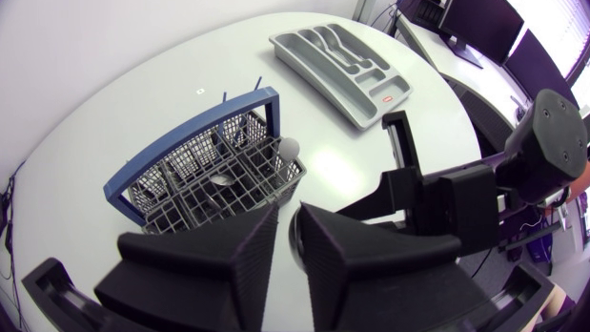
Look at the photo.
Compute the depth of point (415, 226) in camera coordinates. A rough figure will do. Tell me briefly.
The camera is 14 cm from point (415, 226).
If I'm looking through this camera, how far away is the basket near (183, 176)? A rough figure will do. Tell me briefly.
Maybe 26 cm.
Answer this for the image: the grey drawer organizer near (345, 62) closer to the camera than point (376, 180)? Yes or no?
no
